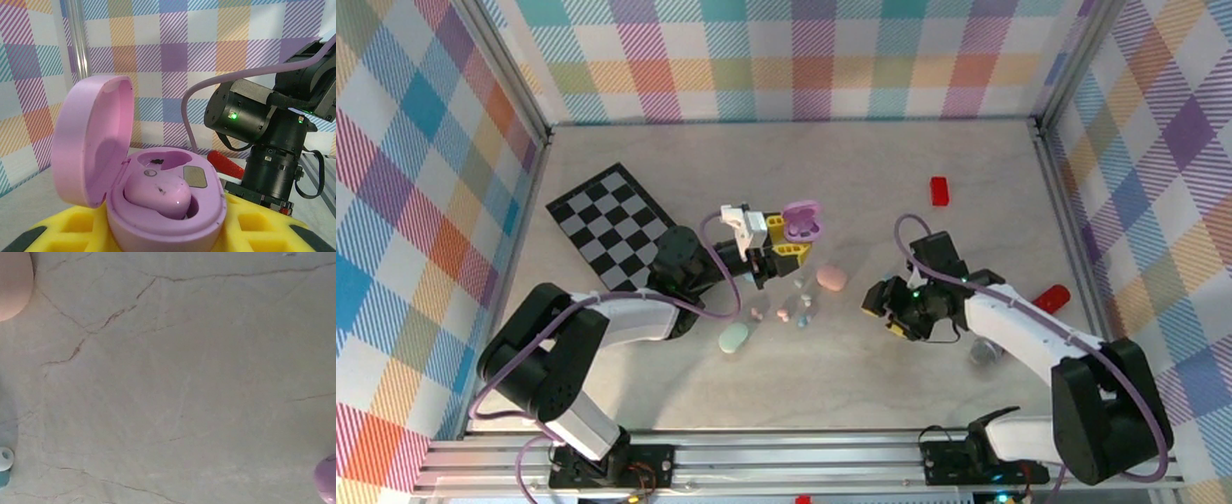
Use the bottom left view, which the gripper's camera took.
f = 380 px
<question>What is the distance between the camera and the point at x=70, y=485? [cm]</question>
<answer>17.6cm</answer>
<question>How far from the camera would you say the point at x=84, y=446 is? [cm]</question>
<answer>16.3cm</answer>
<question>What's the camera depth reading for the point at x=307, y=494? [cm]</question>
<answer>11.8cm</answer>
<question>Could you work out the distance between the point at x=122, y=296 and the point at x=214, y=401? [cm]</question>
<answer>4.7cm</answer>
